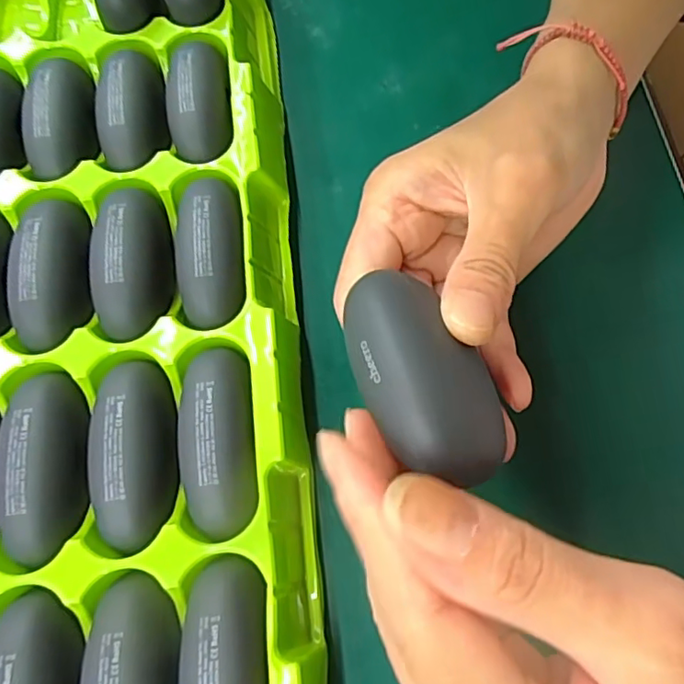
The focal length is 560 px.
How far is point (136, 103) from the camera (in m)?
0.238
